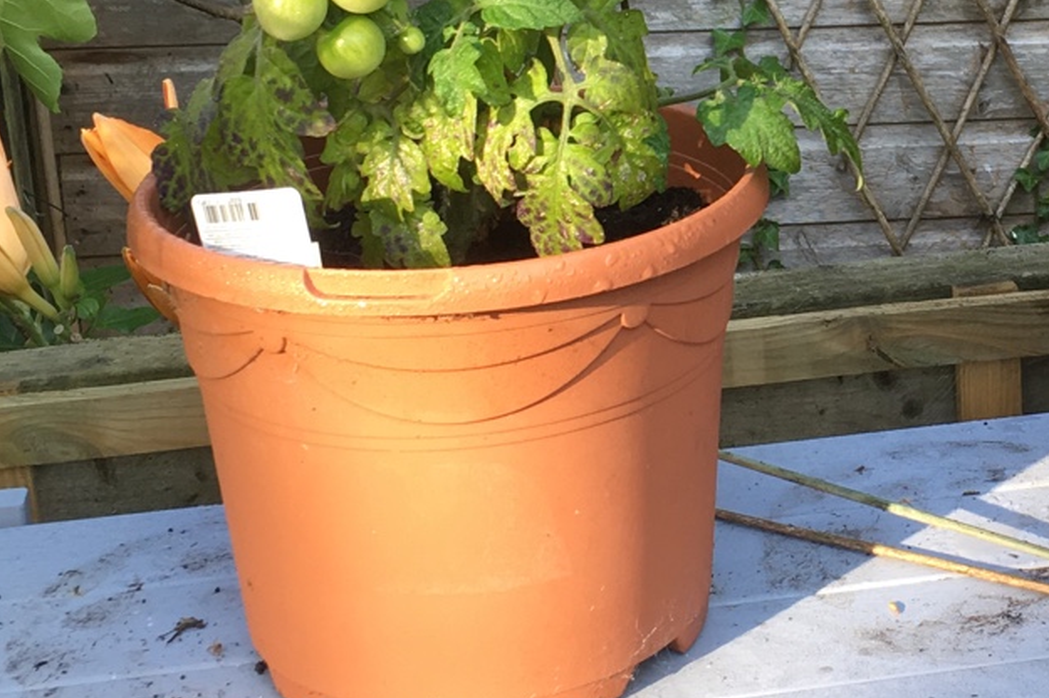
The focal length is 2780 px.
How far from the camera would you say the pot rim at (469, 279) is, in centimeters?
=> Around 129.2 centimeters.
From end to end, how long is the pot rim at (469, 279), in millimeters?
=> Roughly 292 millimeters at its longest.
